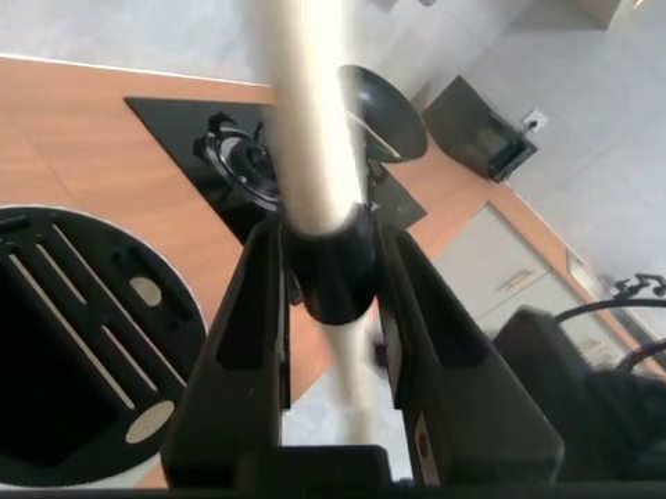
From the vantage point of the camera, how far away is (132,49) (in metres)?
0.60

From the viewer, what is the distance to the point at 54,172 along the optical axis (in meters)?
0.43

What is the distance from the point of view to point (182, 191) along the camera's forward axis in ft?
1.78

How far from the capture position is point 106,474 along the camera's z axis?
0.17 metres

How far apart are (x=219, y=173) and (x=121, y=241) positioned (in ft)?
1.28

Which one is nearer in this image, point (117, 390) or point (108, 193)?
point (117, 390)

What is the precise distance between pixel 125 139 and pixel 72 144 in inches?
2.70

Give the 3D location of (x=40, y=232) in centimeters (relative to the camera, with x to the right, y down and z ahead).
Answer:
(-14.2, -0.8, 20.8)

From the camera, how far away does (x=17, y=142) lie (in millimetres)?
425

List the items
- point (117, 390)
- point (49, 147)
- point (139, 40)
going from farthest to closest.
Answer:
point (139, 40) > point (49, 147) > point (117, 390)

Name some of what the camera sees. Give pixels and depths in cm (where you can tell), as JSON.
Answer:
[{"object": "dark pan", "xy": [390, 118]}, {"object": "utensil", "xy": [300, 112]}, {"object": "black cooktop", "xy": [231, 139], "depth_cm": 64.1}, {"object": "holder", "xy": [9, 219], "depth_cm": 20.0}]

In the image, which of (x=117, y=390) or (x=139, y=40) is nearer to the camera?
(x=117, y=390)

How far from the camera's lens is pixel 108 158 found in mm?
492

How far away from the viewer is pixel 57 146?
0.45 metres

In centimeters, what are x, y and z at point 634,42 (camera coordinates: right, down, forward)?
(88.5, -61.2, 140.5)

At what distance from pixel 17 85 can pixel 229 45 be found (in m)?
0.34

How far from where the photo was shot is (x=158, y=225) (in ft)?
1.60

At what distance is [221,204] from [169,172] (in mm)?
75
